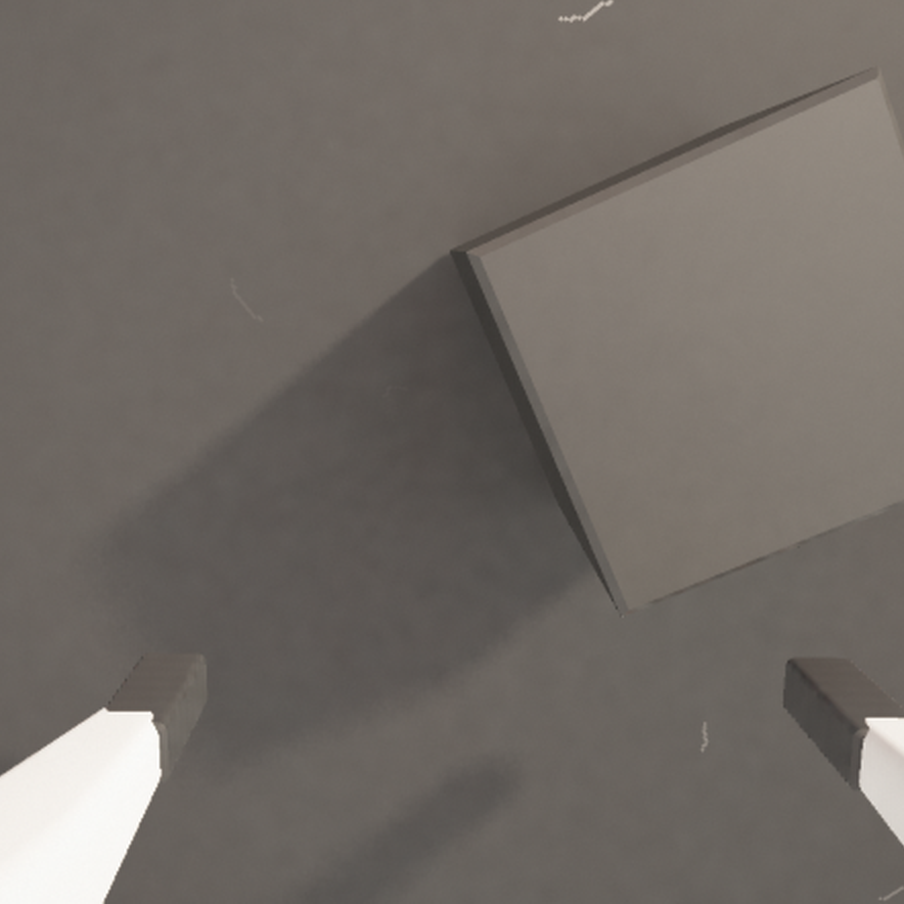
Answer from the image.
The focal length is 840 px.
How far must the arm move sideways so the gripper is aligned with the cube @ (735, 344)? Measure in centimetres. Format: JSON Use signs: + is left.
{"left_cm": -2.3}
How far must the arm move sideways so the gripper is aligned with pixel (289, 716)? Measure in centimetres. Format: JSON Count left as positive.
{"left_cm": 3.3}
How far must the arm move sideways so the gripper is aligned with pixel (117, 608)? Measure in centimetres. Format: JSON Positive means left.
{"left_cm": 6.2}
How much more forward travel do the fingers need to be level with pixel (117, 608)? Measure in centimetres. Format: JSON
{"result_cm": 3.0}
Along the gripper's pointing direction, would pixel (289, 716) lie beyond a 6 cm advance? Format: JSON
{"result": false}
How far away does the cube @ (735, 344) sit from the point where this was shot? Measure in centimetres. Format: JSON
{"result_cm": 8.9}
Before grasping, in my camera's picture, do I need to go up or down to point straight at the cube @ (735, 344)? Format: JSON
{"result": "up"}
